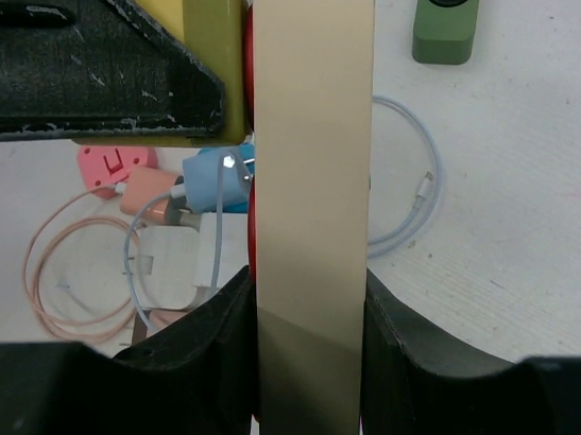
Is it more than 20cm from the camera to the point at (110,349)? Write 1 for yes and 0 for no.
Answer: 1
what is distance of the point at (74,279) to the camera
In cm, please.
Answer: 36.5cm.
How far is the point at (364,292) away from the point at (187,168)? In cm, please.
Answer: 23.4cm.
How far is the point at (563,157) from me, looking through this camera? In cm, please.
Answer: 28.7cm.
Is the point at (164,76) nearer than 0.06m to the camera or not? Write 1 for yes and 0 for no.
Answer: 0
